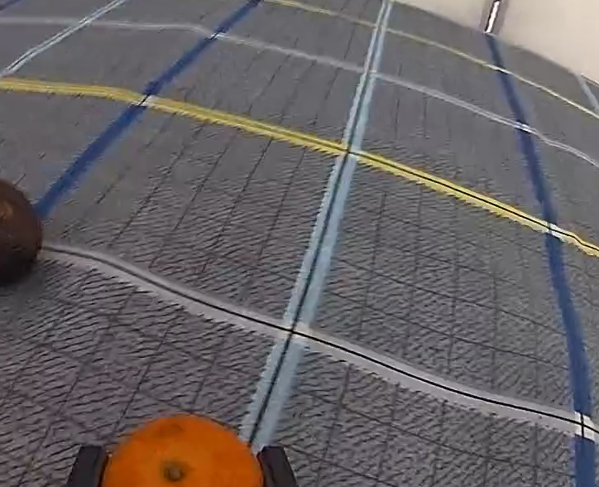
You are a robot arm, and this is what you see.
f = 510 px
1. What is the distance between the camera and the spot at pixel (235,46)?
312 millimetres
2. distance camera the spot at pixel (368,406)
142 millimetres
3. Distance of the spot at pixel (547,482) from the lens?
133 millimetres
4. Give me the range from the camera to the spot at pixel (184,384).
136 millimetres
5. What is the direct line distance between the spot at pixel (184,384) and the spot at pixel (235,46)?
243 millimetres
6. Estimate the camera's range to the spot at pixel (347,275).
178 millimetres
